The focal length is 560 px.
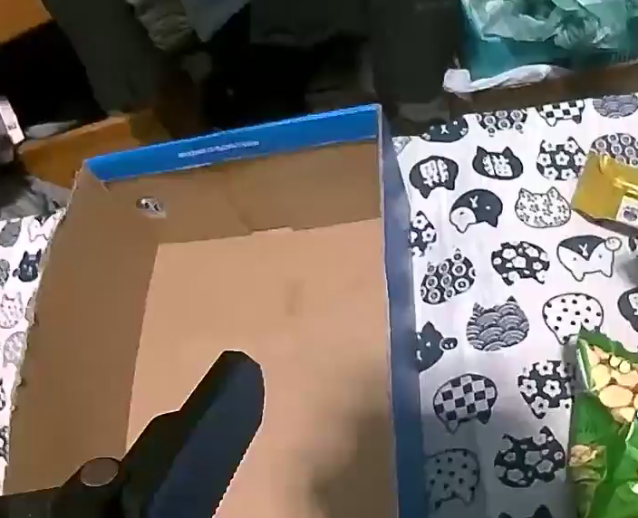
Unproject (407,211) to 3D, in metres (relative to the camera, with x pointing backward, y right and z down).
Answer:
(-0.392, 0.063, -0.034)

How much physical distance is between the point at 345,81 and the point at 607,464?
28.00 inches

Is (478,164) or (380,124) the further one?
(478,164)

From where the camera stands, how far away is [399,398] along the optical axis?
0.834ft

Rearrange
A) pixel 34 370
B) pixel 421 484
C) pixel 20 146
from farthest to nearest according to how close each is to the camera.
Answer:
pixel 20 146 → pixel 34 370 → pixel 421 484

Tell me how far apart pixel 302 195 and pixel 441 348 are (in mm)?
144

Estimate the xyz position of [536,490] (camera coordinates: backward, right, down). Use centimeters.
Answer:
(-27.7, 11.4, 13.4)

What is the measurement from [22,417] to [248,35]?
0.528 meters

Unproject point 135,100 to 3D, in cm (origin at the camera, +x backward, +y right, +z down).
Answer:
(-67.6, -24.6, -19.5)

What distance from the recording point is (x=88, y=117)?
90.5 centimetres

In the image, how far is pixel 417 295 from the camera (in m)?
0.377

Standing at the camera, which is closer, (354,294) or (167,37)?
(354,294)

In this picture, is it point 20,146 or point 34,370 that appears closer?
point 34,370

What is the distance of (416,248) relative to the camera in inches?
15.54

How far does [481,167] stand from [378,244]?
96mm

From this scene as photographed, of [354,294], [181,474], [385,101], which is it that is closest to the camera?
[181,474]

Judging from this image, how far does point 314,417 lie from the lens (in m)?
0.357

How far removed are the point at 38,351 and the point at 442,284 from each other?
27.2 centimetres

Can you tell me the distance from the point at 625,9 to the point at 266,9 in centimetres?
40.6

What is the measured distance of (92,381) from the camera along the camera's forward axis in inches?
14.45

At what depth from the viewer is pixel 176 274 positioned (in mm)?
450

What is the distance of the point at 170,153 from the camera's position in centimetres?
36.6

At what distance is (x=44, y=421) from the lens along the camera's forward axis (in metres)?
0.314
